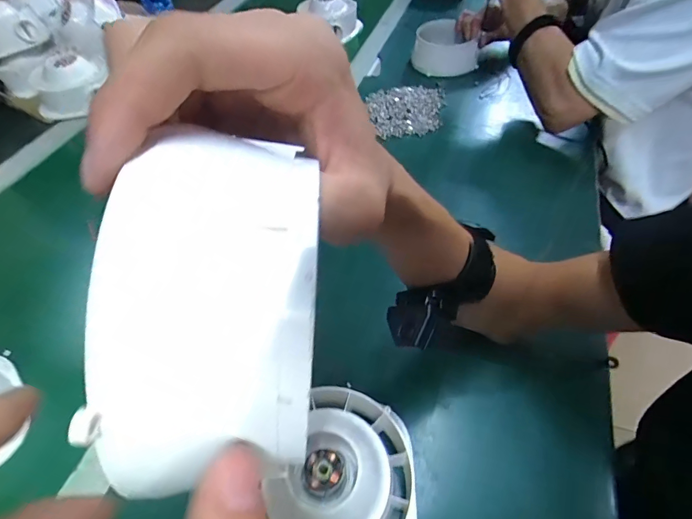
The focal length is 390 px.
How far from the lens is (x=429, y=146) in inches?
24.94

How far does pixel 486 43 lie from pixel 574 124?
25.7 cm

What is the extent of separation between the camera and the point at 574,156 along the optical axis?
0.600m

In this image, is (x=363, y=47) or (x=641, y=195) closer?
(x=641, y=195)

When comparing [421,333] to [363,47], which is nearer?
[421,333]

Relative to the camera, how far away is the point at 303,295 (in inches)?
3.90

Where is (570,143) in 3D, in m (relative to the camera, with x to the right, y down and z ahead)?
(0.330, -0.171, 0.575)

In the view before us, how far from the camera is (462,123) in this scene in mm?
620

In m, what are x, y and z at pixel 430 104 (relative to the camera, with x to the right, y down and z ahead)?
(0.137, -0.252, 0.636)

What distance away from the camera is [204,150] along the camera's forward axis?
4.60 inches

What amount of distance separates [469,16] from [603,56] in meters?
0.305

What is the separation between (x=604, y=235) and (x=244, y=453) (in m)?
0.754

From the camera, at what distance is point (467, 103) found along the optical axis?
2.103 feet

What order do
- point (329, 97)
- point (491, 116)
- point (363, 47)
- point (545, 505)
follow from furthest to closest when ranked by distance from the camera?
point (363, 47) > point (491, 116) > point (545, 505) > point (329, 97)

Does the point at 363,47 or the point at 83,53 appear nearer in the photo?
the point at 83,53

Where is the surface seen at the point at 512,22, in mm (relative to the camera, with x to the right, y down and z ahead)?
(279, -397, 657)

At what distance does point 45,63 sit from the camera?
0.661 meters

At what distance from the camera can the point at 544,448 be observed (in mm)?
345

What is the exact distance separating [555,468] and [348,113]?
358 mm

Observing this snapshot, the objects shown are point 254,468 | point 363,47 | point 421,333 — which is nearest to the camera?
point 254,468

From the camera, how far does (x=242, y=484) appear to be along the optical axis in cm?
9.3

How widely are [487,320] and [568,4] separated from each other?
687 millimetres

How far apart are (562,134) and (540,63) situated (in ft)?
0.358
